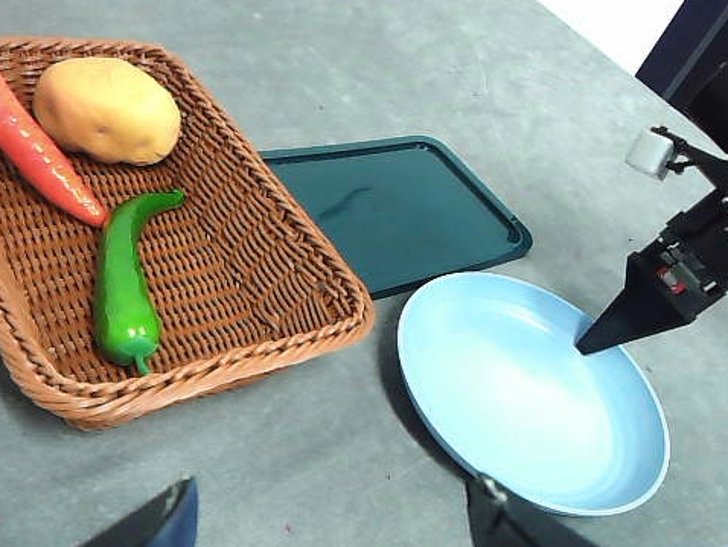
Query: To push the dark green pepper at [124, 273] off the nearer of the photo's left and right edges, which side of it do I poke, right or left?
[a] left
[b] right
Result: b
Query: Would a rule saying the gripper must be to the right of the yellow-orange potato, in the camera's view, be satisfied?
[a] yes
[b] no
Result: a
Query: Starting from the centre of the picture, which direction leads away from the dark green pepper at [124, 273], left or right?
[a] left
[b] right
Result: b
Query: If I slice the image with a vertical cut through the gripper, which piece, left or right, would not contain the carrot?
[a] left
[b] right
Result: b
